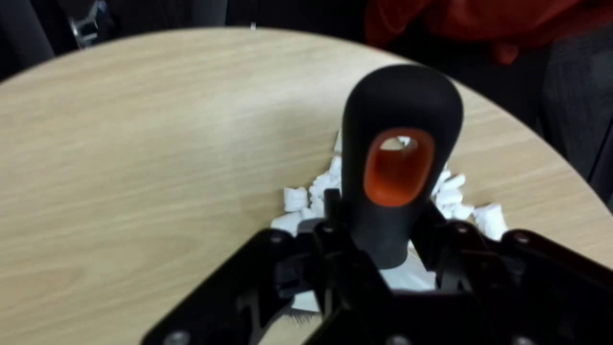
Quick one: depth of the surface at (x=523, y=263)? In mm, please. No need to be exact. 113 millimeters
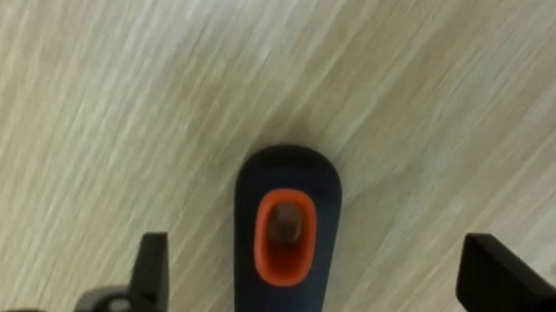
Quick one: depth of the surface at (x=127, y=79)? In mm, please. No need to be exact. 190 millimeters
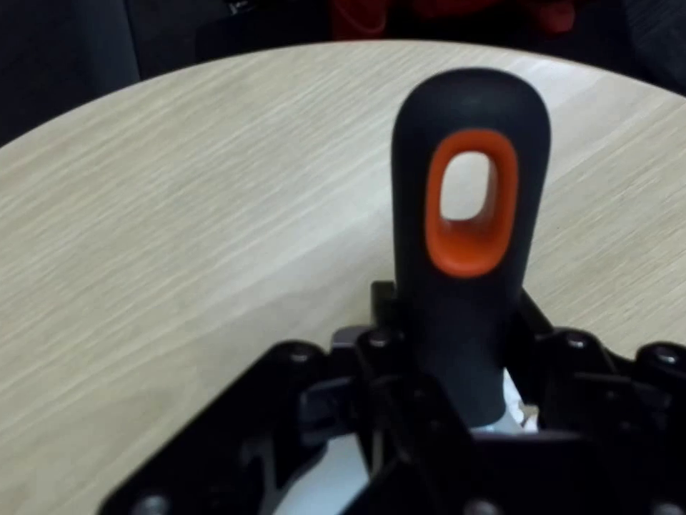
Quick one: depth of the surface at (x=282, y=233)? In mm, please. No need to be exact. 317 millimeters
